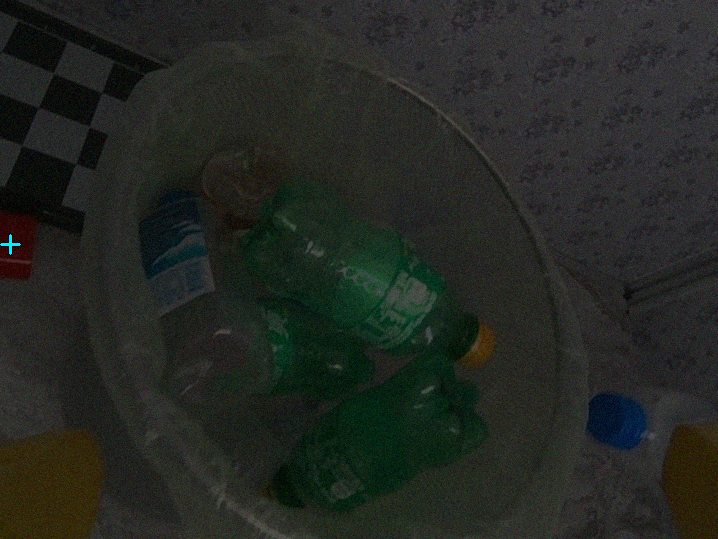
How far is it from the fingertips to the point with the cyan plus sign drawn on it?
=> 43.7 cm.
